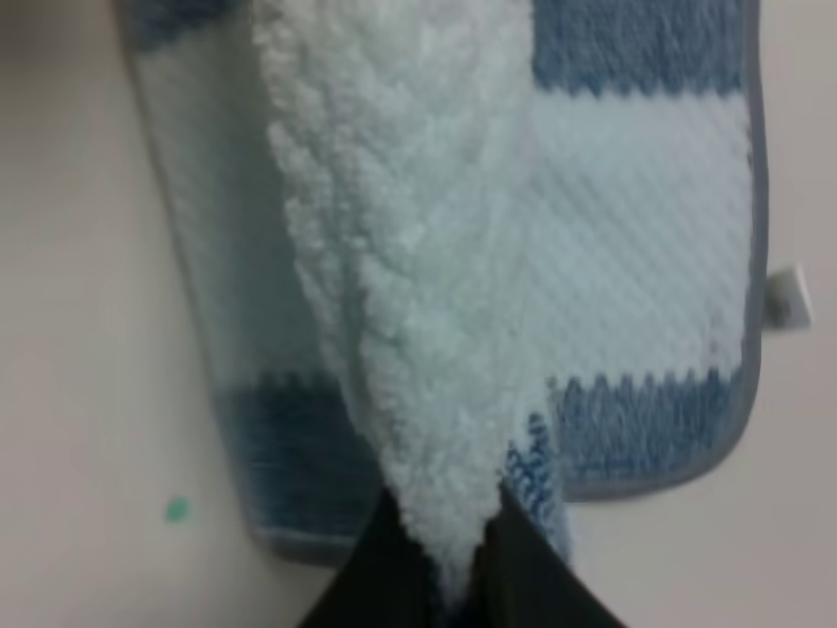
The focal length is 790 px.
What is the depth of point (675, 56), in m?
0.24
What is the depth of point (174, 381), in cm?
23.6
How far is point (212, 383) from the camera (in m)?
0.23
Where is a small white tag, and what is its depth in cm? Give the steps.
Location: (790, 295)
Endpoints: (784, 269), (787, 330)
Apparent size = sqrt((787 - 784)^2 + (330 - 269)^2) = 61 px
Physical size ≈ 1.9 cm
Depth = focal length * physical size / apparent size = 790 * 1.9 / 61 = 24.6 cm
